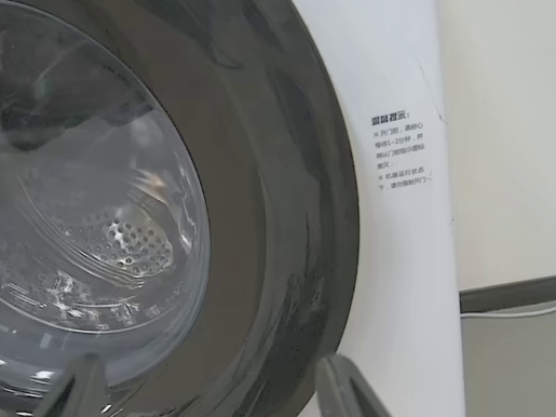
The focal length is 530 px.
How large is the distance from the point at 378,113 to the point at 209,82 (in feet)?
0.302

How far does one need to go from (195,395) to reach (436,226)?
0.178m

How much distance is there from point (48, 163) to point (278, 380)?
218 millimetres

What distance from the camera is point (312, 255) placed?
0.954 ft

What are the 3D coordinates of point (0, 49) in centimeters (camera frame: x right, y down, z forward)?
(-17.0, -9.9, 31.7)

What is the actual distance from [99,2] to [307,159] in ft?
0.422

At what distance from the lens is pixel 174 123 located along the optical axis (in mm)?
281

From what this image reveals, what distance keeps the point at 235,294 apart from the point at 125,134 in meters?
0.131

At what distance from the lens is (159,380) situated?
12.92 inches

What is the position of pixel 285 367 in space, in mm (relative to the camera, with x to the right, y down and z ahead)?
(5, 96, 310)

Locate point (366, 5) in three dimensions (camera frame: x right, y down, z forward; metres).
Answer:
(0.043, -0.098, 0.281)

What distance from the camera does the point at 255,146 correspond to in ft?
0.901

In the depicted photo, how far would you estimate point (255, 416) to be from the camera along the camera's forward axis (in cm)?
31.8

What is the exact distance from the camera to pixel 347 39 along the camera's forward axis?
0.938 ft

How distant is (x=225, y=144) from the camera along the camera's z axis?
277 millimetres

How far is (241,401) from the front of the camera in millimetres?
316

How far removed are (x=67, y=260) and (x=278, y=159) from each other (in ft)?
0.667

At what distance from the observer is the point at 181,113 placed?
277mm
